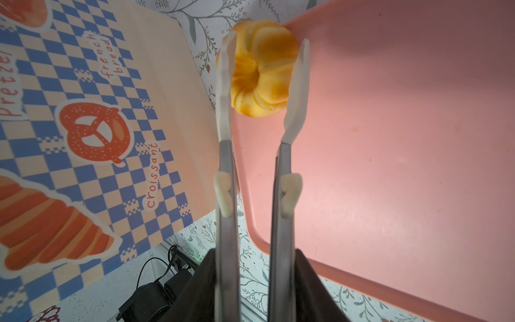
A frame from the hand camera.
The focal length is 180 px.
hand lateral shift for the pink tray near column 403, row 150: 13 cm to the right.
the round bun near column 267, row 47 offset from the jaw tips along pointing direction: 11 cm.
jaw tips to the pink tray forward along the gripper's axis: 8 cm.
